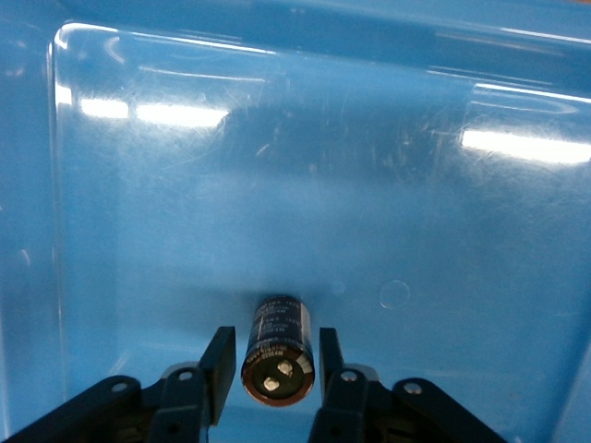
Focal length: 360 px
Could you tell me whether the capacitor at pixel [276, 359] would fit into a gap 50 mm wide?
Yes.
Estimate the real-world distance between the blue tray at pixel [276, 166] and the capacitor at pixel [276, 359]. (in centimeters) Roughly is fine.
Approximately 9 cm.
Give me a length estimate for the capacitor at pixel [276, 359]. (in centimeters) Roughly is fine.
Estimated 5 cm.
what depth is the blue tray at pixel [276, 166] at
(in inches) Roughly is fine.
It's roughly 7 in from the lens.
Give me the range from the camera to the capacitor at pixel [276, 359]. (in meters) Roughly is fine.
It's roughly 0.14 m from the lens.
